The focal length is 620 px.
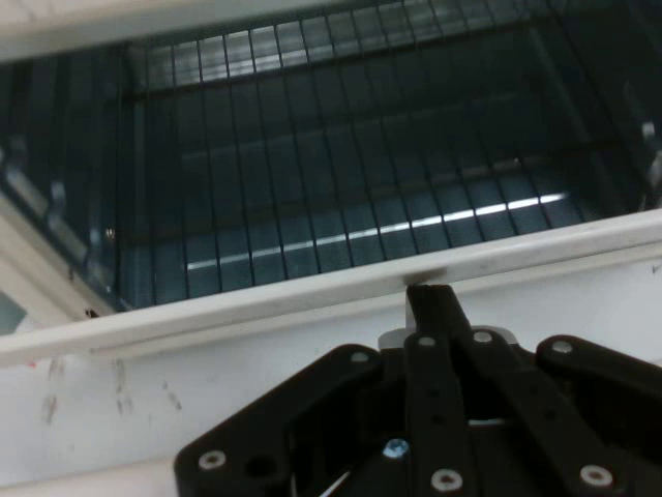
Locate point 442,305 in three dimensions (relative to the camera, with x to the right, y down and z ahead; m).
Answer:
(0.030, 0.016, 0.172)

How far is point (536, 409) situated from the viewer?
0.361 feet

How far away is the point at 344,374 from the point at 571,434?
47 mm

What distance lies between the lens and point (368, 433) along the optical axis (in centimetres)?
13.9

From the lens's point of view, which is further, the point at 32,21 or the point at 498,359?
the point at 32,21

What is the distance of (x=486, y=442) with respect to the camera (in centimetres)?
11.3

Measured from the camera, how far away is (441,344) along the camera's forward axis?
142mm

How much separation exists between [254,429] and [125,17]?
0.496ft

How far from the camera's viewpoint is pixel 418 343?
14.4 cm

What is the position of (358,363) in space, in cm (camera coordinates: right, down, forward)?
(0.6, 2.5, 13.7)

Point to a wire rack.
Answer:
(341,155)

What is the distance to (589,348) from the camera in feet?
0.465

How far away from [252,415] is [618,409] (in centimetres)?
7.6

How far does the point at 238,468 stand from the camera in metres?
0.105

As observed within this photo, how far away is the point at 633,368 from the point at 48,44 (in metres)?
0.198

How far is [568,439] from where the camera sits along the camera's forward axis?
0.332ft
